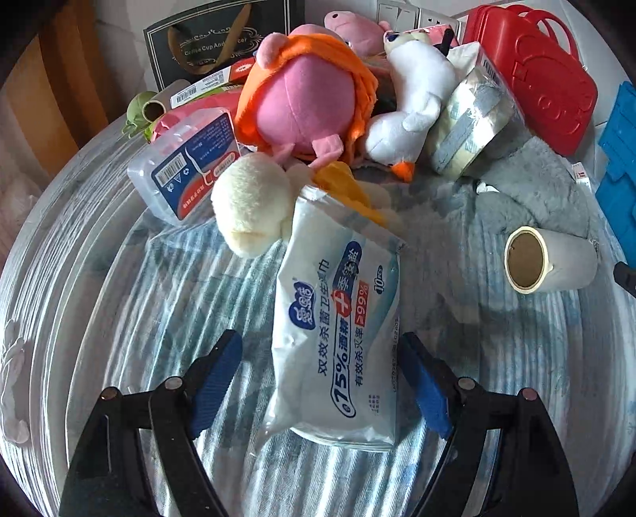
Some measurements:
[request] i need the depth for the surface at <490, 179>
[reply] 15.3 centimeters
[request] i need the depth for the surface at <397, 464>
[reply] 8.4 centimeters
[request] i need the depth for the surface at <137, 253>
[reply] 14.0 centimeters
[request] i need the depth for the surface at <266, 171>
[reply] 10.9 centimeters
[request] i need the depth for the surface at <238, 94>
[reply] 18.8 centimeters
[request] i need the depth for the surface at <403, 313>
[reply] 12.3 centimeters
